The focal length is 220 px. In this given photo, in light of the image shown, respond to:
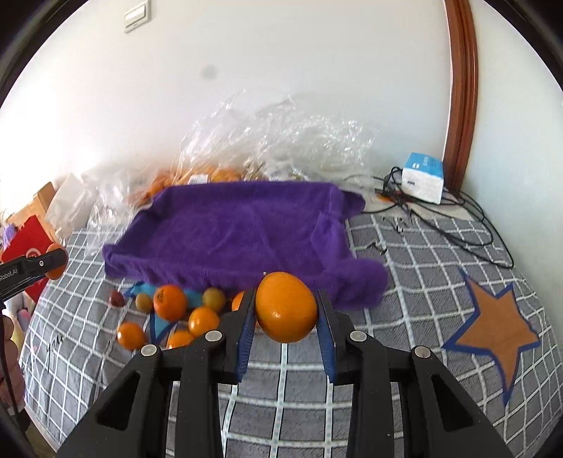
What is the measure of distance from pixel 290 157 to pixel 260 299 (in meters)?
0.36

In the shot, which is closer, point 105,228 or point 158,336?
point 158,336

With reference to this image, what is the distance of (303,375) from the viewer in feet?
0.55

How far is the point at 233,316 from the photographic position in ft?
0.29

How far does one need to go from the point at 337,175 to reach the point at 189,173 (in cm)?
32.4

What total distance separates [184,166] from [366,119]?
433 mm

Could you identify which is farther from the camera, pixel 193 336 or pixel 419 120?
pixel 419 120

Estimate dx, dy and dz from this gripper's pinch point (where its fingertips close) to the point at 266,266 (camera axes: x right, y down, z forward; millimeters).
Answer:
(-24, -4, 135)

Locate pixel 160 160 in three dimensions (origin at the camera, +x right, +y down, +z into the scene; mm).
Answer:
(-341, -217, 494)

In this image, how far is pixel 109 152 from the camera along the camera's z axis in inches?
18.28

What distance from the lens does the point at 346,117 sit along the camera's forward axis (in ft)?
1.39

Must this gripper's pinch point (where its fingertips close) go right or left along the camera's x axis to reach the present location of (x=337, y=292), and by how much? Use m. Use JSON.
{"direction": "right", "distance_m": 0.049}

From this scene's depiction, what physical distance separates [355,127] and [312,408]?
1.341 feet

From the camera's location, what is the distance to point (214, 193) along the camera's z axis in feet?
1.26

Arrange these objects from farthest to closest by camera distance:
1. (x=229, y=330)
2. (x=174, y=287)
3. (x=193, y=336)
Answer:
(x=174, y=287)
(x=193, y=336)
(x=229, y=330)

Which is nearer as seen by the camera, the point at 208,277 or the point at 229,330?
the point at 229,330

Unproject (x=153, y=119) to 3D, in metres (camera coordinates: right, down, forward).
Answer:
(-0.342, -0.313, 0.421)

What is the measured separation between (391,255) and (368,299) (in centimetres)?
8.1

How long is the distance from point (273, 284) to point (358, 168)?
0.38 m

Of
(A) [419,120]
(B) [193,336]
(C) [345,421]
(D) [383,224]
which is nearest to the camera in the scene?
(C) [345,421]

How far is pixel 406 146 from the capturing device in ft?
1.48

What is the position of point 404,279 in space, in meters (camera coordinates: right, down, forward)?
(0.143, 0.047, 0.231)

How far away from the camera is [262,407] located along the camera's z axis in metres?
0.15

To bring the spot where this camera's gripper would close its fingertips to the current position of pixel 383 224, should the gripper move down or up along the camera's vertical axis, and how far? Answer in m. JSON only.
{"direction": "up", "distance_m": 0.060}

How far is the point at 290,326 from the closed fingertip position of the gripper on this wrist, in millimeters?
37

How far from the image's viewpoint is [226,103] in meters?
0.33

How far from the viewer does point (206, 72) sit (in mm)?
358
